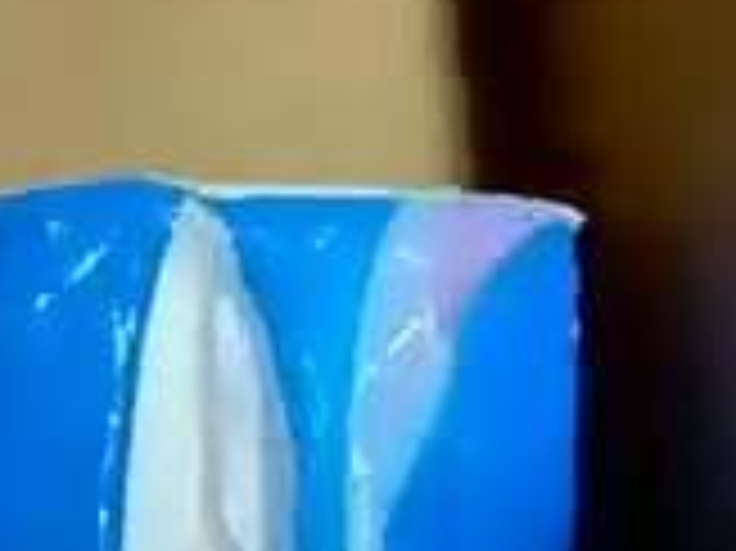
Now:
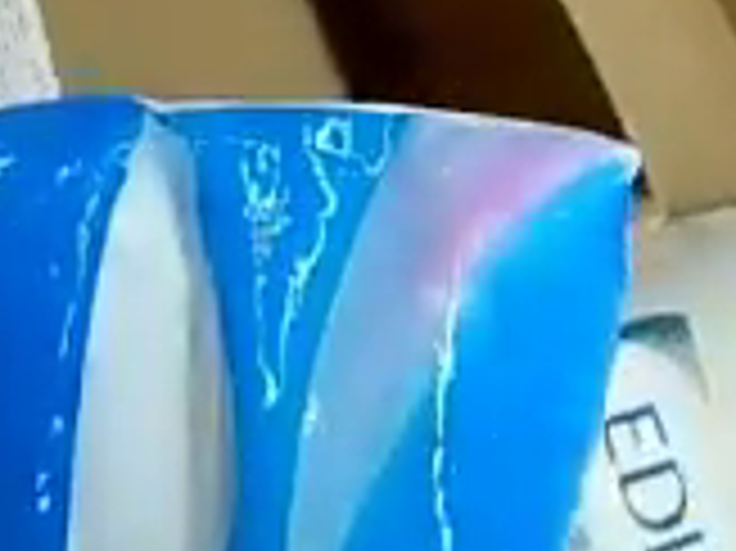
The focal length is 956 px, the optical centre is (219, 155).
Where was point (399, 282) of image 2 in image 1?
moved
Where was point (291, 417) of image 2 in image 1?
moved
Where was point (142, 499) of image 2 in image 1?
moved
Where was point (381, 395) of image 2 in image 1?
moved
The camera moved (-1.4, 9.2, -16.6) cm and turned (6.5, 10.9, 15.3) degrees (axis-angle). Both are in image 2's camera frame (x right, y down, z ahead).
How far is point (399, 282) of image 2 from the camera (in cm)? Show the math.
In image 1: it moved, so can't triangulate
Estimated depth ≈ 7.9 cm
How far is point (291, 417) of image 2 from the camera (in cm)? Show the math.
In image 1: it moved, so can't triangulate
Estimated depth ≈ 7.3 cm
